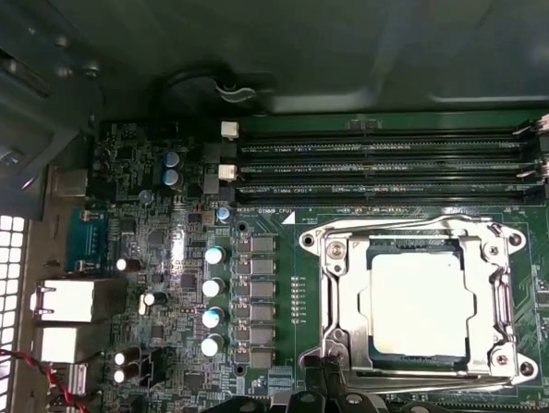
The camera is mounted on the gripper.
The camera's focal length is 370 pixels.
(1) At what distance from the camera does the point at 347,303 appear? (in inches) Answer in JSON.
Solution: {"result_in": 6.5}
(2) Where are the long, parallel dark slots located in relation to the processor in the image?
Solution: The slots are located above the processor in the image.
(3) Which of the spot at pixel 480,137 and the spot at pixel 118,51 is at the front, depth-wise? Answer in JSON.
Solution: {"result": "spot at pixel 118,51"}
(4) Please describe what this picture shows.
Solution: The picture shows the inside of a computer case from above, with a green circuit board carrying a processor in a metal socket frame, a group of long dark slots, and various electronic components, while part of a dark gripper is visible at the bottom edge.
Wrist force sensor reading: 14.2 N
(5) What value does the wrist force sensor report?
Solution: The wrist force sensor reports 14.2 N.
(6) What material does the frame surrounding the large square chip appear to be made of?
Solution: The frame appears to be made of shiny, silver-coloured metal.
